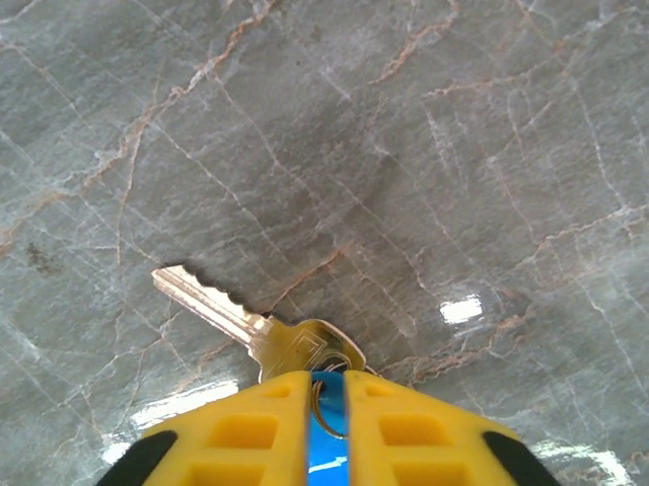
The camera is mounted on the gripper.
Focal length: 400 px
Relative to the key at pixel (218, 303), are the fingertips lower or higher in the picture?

lower

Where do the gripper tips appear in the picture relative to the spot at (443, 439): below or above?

above

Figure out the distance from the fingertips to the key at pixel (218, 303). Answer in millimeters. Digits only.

33

